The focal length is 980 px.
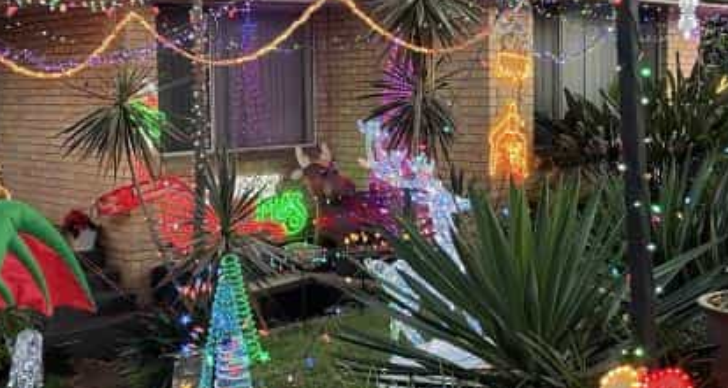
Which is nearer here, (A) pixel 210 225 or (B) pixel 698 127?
(A) pixel 210 225

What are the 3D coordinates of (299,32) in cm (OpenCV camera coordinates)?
(-74, -186, 1113)

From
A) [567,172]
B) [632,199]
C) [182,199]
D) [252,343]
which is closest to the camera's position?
[632,199]

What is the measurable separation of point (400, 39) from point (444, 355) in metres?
4.37

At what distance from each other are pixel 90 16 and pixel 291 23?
2528 millimetres

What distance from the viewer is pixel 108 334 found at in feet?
27.1

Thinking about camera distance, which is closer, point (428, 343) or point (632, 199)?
point (632, 199)

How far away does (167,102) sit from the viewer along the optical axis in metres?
9.75

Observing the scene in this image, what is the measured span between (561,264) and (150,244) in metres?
5.66

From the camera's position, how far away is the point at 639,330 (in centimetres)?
389

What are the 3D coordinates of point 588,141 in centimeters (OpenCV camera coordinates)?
(250, -59, 1105)

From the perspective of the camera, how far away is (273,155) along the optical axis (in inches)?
427

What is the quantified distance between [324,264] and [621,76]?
5.92 metres

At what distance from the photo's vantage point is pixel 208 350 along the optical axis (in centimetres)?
551

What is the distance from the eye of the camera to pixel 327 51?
1135 cm

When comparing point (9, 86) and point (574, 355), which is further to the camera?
point (9, 86)

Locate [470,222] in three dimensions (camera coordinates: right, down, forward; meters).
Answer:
(0.57, 0.15, 5.35)

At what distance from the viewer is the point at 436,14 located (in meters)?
8.37

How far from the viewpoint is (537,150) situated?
11292 millimetres

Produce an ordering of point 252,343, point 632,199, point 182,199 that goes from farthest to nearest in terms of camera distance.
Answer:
point 182,199 > point 252,343 > point 632,199

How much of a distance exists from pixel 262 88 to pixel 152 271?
2.69m

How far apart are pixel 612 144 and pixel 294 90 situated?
3.61m

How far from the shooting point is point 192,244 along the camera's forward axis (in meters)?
6.81
